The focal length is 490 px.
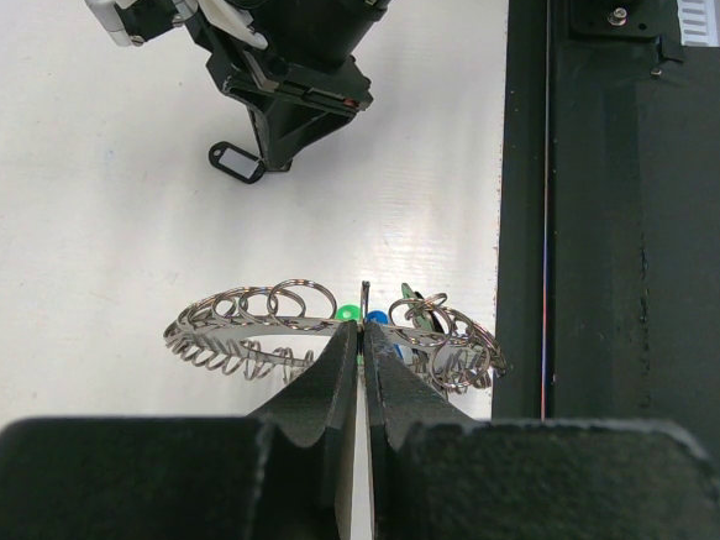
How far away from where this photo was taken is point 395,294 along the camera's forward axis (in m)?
0.335

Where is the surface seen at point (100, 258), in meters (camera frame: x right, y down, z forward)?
(-0.188, -0.008, 0.352)

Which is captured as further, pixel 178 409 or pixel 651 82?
pixel 651 82

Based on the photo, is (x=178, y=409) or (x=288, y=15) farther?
(x=178, y=409)

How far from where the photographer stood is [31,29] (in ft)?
1.372

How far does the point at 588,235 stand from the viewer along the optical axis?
340 mm

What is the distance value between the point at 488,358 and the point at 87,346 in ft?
0.907

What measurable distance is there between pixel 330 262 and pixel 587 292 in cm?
17.8

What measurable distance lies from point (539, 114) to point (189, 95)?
27.8 cm

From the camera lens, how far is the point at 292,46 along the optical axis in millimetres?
248

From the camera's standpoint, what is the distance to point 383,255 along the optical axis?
1.128 feet

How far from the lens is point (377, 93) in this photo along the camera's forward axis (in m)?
0.383

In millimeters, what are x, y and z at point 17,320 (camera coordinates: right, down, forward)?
(-241, 36, 340)

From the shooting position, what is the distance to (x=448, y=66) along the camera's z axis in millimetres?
388

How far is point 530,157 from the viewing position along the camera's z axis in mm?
366

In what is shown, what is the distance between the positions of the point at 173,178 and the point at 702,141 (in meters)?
0.397

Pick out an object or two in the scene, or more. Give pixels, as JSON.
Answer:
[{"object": "keyring", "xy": [246, 325]}]
